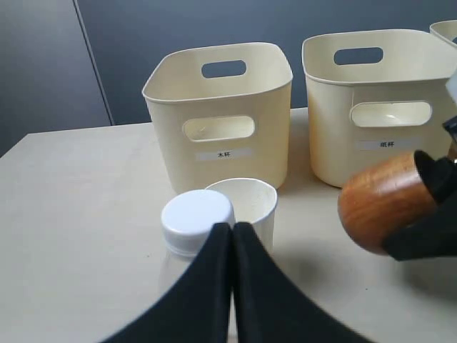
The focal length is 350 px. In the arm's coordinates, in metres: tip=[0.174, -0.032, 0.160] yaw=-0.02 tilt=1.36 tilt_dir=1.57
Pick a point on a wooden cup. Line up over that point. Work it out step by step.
Wooden cup: pixel (383, 201)
Where the gripper would land: below the image
Gap right in the image ≈ 0.110 m
Gap up in the image ≈ 0.123 m
Image right, in the arm's axes = (cos(yaw), sin(yaw)) = (cos(-0.02), sin(-0.02)) = (1.000, -0.020)
Image up, in the arm's axes = (-sin(yaw), cos(yaw)) = (0.020, 1.000)
Move = gap right × image right + gap up × image up = 0.110 × (1.000, -0.020) + 0.123 × (0.020, 1.000) = (0.112, 0.121) m
Target = tip + move = (0.174, -0.032) + (0.112, 0.121) = (0.286, 0.089) m
Distance to move = √(0.112² + 0.121²) = 0.165 m
Already lined up (within 0.02 m)? 0.165 ≥ 0.02, so no
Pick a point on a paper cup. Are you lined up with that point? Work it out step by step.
Paper cup: pixel (246, 207)
Where the gripper would land: below the image
Gap right in the image ≈ 0.007 m
Gap up in the image ≈ 0.180 m
Image right, in the arm's axes = (cos(yaw), sin(yaw)) = (cos(-0.02), sin(-0.02)) = (1.000, -0.020)
Image up, in the arm's axes = (-sin(yaw), cos(yaw)) = (0.020, 1.000)
Move = gap right × image right + gap up × image up = 0.007 × (1.000, -0.020) + 0.180 × (0.020, 1.000) = (0.011, 0.180) m
Target = tip + move = (0.174, -0.032) + (0.011, 0.180) = (0.185, 0.148) m
Distance to move = √(0.011² + 0.180²) = 0.180 m
Lined up (within 0.02 m)? 0.180 ≥ 0.02, so no
